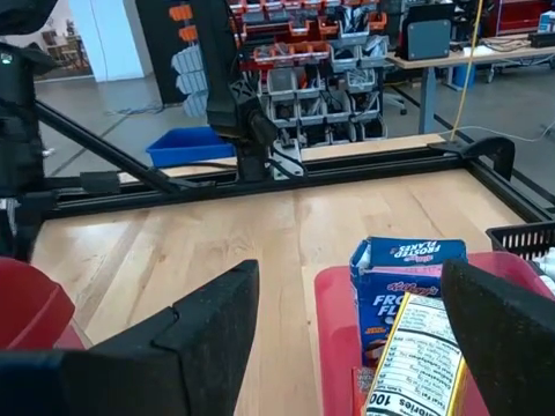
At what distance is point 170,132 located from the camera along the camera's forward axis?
2542 mm

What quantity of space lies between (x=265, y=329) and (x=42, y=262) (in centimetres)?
36.0

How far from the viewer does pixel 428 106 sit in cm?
242.7

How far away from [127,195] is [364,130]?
1859 mm

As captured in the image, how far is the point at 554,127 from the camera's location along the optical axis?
2.799 meters

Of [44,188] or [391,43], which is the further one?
[391,43]

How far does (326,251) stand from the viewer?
475 mm

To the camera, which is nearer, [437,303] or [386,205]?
[437,303]

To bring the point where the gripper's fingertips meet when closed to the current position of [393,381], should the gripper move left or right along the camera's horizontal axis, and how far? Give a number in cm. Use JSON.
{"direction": "right", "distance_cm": 3.3}

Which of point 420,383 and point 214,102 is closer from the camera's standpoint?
point 420,383

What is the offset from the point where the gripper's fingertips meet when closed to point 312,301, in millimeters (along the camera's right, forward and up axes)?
(18, 294, -81)

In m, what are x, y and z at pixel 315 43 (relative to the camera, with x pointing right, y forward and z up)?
(0.216, 2.109, 0.931)

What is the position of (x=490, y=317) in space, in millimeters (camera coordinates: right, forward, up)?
(46, 77, -24)

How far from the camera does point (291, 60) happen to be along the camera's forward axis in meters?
2.127

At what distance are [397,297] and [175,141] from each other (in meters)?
2.412

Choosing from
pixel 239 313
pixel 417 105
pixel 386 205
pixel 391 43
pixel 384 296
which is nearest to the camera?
pixel 239 313

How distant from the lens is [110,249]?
0.553 meters

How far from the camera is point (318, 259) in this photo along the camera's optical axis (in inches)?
18.22

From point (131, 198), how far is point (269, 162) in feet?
0.788

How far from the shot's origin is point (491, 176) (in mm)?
550

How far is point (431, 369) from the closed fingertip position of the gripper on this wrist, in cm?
10.2

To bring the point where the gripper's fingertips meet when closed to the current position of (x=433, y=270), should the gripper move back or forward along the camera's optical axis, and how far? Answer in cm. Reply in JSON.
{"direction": "forward", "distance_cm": 12.7}

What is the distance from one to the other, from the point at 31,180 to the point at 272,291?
0.252 m

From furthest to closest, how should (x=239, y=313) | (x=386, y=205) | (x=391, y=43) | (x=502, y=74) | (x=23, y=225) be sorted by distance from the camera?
(x=502, y=74)
(x=391, y=43)
(x=386, y=205)
(x=23, y=225)
(x=239, y=313)

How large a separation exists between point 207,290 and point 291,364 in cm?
28.0

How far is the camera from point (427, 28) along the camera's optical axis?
1943 millimetres

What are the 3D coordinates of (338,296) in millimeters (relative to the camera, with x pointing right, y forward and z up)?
(58, 351, -84)
